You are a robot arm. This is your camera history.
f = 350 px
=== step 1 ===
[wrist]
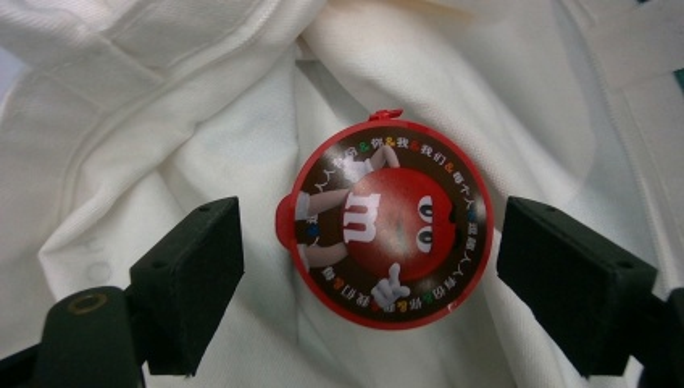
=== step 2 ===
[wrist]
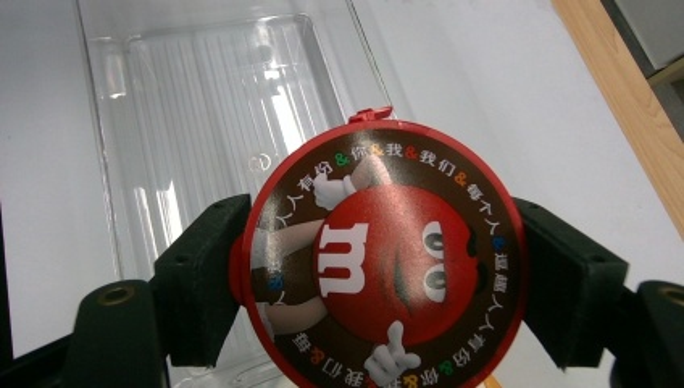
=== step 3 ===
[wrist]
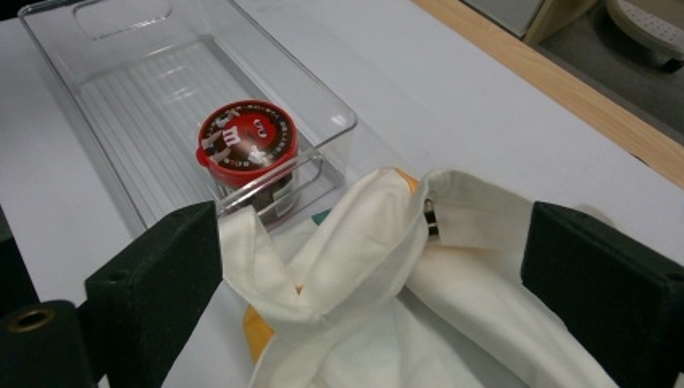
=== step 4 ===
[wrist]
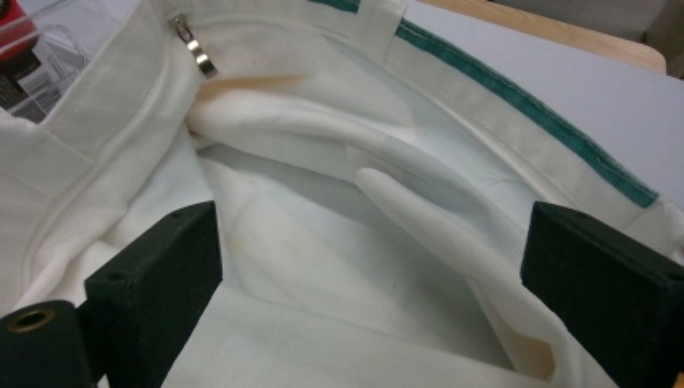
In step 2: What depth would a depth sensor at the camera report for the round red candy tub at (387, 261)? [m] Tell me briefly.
Looks like 0.074 m.
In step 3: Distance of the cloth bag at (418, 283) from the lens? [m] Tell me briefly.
0.238 m, roughly.
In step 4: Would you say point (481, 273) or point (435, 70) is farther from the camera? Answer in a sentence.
Point (435, 70) is more distant.
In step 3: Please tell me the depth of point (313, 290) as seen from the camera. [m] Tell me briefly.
Roughly 0.217 m.
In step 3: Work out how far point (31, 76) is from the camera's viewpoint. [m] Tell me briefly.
Approximately 0.349 m.
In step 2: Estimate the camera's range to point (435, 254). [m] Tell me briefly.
Close to 0.075 m.
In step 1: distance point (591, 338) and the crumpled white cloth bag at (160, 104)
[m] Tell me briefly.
~0.147 m
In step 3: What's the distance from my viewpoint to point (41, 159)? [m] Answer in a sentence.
The depth is 0.301 m.
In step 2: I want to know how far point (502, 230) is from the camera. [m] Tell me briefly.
Roughly 0.077 m from the viewpoint.
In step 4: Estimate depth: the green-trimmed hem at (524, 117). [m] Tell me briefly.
About 0.182 m.
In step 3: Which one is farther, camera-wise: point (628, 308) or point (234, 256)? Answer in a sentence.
It's point (234, 256).
